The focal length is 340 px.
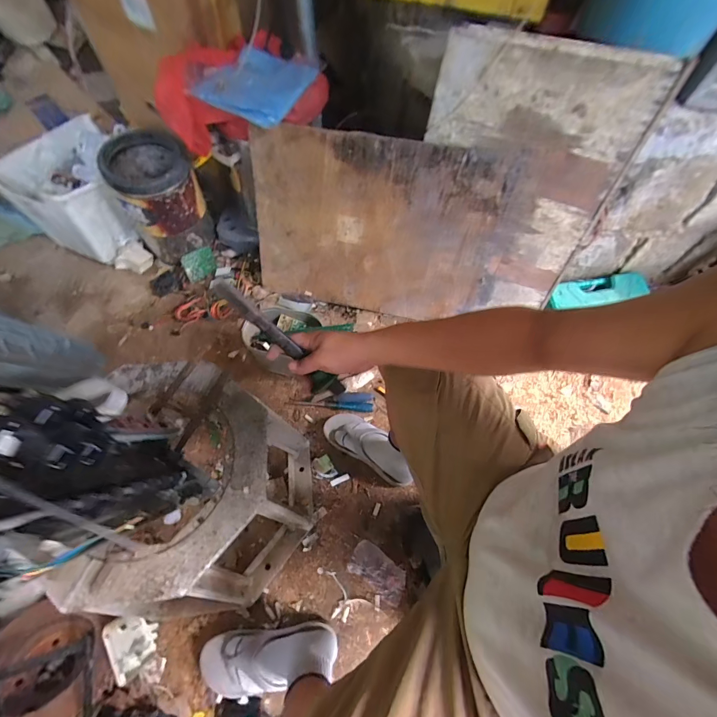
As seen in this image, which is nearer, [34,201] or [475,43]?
[475,43]

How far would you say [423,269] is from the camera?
3.405ft

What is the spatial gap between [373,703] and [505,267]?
96.2 cm

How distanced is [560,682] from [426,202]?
0.950m

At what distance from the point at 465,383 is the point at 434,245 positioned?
0.617 metres

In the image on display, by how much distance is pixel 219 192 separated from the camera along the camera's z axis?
129.6 centimetres

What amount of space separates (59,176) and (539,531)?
65.38 inches

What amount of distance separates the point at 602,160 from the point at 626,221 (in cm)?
31.2

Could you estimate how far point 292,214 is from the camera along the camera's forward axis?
1.041 meters

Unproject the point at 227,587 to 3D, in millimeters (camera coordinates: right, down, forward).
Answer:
(-254, 443, 657)

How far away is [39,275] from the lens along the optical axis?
125.5 cm

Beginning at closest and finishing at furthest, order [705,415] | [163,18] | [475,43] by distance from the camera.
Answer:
[705,415] → [475,43] → [163,18]

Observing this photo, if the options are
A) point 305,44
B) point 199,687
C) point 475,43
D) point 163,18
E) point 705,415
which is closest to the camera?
point 705,415

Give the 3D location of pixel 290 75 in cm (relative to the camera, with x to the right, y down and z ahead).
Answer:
(-19.5, -80.7, 97.1)

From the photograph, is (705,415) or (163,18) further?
(163,18)

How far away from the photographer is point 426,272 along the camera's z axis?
1039mm

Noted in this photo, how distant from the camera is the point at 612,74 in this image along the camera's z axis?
2.250 ft

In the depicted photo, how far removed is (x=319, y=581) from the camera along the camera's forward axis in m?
0.807

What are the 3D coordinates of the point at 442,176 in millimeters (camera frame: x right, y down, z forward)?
(217, -468, 876)

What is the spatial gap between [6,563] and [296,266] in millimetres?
1010

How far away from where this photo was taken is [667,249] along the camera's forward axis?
1.083 m

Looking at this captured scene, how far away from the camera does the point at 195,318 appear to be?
1.120 metres
